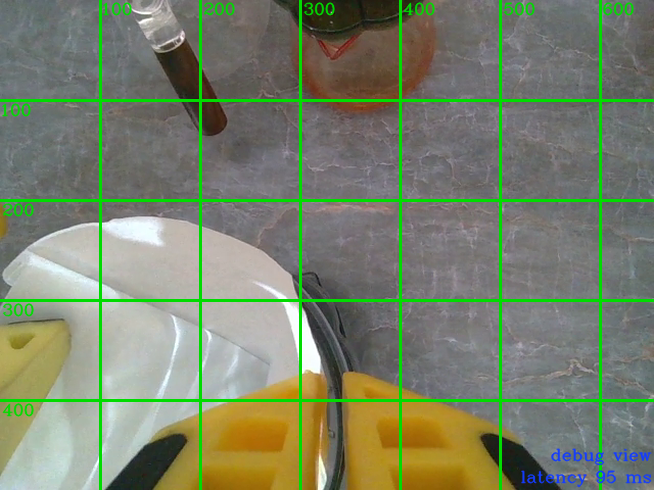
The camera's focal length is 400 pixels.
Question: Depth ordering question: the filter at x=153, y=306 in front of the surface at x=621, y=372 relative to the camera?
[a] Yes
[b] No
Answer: [a] Yes

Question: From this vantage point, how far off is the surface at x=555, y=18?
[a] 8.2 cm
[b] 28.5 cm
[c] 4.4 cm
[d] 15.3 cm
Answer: [b] 28.5 cm

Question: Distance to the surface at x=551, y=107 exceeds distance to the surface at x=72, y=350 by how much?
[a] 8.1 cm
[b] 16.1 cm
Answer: [b] 16.1 cm

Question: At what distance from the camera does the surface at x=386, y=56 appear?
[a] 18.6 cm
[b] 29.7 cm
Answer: [b] 29.7 cm

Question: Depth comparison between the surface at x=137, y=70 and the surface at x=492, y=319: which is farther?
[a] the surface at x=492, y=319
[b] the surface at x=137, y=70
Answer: [b] the surface at x=137, y=70

